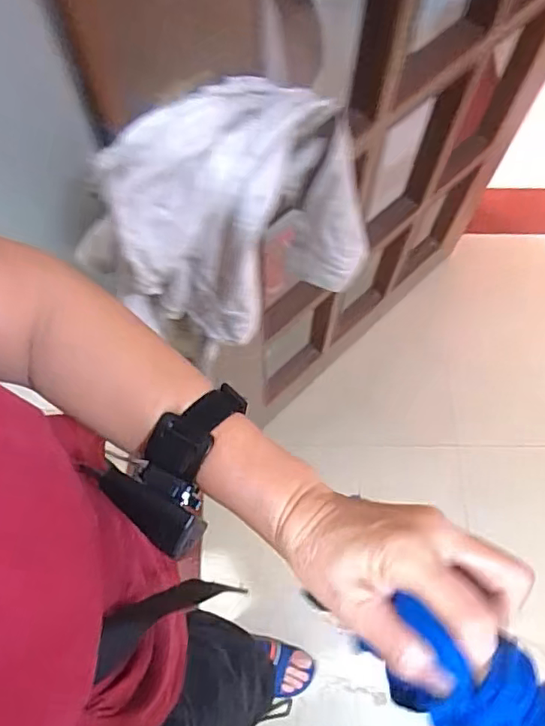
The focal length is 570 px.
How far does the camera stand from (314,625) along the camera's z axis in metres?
1.196

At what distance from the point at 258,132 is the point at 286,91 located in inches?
2.76

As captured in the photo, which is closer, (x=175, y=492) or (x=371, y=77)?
(x=175, y=492)

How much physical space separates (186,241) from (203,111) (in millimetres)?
87

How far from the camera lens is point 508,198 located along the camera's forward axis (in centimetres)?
157.7

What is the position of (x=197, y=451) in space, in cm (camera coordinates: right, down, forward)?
(-4.5, 5.3, 34.6)

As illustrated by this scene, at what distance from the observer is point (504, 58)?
901 mm

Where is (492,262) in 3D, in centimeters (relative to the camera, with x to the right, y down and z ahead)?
(56.8, -25.9, 148.6)

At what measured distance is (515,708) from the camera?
235mm

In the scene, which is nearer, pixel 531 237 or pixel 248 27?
pixel 248 27

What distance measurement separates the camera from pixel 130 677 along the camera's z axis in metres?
0.339

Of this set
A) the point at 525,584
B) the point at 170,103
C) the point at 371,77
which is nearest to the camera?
the point at 525,584

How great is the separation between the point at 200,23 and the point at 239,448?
0.268 metres

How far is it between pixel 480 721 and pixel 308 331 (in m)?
0.966

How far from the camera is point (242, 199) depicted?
40.9cm

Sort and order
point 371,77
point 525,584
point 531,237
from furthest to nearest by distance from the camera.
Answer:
point 531,237 → point 371,77 → point 525,584

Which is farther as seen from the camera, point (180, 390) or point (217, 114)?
point (217, 114)

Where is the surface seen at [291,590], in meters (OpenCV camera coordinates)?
(0.041, 0.486, 1.228)

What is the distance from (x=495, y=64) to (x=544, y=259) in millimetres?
728

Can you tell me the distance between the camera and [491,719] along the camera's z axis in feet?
0.783

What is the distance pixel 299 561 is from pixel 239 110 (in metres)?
0.308

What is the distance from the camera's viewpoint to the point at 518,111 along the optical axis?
40.00 inches

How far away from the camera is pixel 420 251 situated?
1.345m
